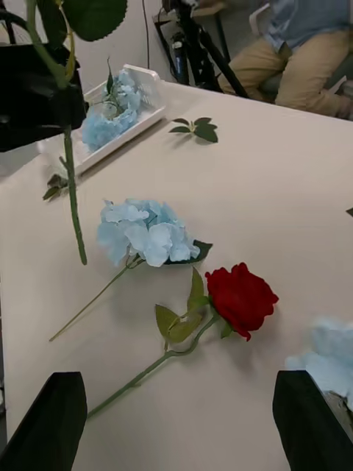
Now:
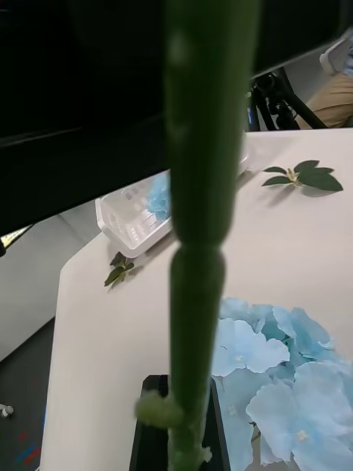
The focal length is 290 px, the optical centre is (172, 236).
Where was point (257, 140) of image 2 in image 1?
[175, 92]
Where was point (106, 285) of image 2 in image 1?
[44, 199]
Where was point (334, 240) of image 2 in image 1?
[202, 173]
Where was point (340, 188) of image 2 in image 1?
[216, 141]
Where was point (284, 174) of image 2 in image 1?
[187, 125]
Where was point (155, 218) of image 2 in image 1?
[88, 149]
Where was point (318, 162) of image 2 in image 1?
[210, 119]
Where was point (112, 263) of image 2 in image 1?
[49, 183]
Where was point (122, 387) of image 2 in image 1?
[60, 260]
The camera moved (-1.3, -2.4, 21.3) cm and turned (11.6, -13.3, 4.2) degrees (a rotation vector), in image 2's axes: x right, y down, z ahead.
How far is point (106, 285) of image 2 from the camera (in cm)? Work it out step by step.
Match in image 1: (44, 199)
Lens distortion: small
Without the rotation = (44, 199) rotated by (-11.6, 13.3, -4.2) degrees = (118, 265)
Disparity in y = 265 - 285 = -20 px
Pixels from centre = 265 - 236 = 29 px
Depth = (focal length * move down - pixels from centre * move ahead) / disparity = (290 * (-2.4) - 29 * 21.3) / (-20) = (-696 - 617.7) / (-20) = -1313.7 / (-20) = 65.7 cm
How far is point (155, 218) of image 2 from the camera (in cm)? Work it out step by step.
Match in image 1: (88, 149)
Lens distortion: small
Without the rotation = (88, 149) rotated by (-11.6, 13.3, -4.2) degrees = (156, 216)
Disparity in y = 216 - 218 = -2 px, too small to triangulate
Depth by eye ≈ 76.5 cm
